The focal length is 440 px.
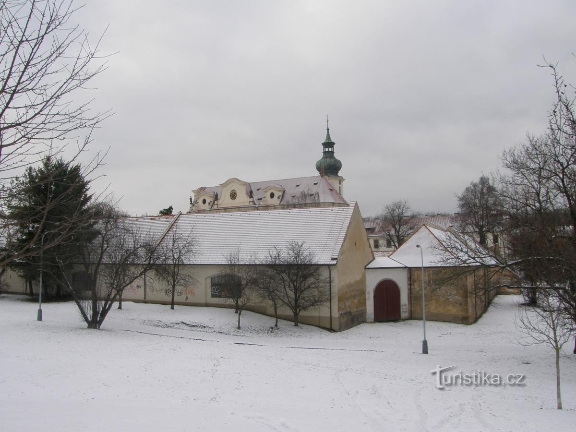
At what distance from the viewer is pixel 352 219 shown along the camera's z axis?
101 feet

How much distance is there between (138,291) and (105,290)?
2.29 metres

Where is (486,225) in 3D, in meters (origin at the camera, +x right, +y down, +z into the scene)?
(18.66, 0.88, 41.53)

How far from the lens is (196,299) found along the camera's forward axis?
1230 inches

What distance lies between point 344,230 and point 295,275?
5119mm

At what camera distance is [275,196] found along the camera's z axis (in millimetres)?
75750

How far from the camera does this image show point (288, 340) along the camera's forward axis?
2408 centimetres

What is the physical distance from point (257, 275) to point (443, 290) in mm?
12981

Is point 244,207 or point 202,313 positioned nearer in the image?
point 202,313

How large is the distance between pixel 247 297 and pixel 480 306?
18.3m

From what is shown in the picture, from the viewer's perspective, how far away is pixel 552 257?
52.4ft

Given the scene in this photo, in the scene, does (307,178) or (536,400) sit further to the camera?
(307,178)

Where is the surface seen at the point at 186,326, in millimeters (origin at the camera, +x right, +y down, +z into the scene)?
(-5999, 6507, 25984)

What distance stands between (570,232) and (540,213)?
1.35 metres

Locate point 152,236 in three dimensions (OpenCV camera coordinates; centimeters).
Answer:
(-995, 153, 3241)

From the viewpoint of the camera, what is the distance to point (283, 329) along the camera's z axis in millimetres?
26578

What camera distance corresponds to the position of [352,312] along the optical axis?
96.6 feet

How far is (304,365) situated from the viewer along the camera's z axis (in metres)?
16.8

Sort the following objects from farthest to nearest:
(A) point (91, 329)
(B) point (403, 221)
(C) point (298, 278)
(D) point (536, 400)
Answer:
(B) point (403, 221) → (C) point (298, 278) → (A) point (91, 329) → (D) point (536, 400)

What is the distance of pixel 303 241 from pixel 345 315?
5.56 metres

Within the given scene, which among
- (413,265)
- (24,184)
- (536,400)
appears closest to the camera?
(24,184)

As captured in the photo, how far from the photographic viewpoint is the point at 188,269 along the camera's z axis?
103 ft

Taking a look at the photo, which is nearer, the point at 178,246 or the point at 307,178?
the point at 178,246
